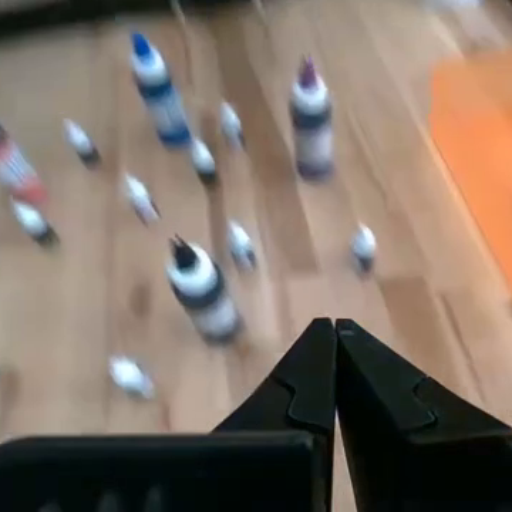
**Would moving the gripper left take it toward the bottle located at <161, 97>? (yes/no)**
Yes.

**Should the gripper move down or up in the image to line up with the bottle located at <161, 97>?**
up

